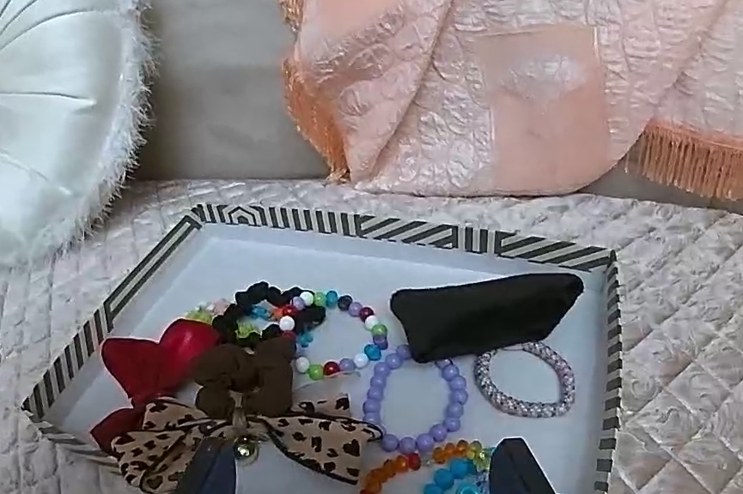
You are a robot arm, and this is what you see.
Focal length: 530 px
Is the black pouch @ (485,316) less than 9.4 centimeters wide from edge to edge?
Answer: Yes
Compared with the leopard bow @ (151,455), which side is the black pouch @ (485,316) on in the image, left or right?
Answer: right
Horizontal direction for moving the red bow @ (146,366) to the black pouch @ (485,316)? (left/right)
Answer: right
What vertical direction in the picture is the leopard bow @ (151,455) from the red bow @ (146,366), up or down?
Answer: down
